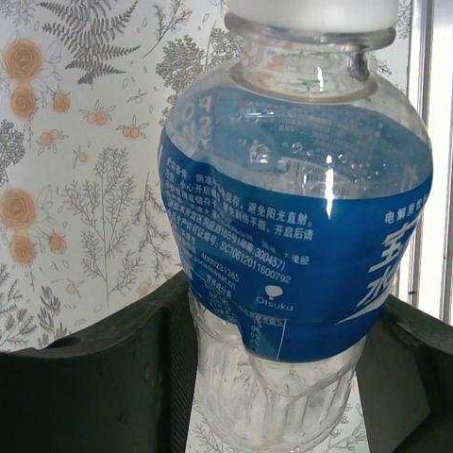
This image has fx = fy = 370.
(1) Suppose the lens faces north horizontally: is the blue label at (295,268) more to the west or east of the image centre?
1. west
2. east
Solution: 2. east
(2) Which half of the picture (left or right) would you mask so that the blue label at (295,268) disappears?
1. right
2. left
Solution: 1. right
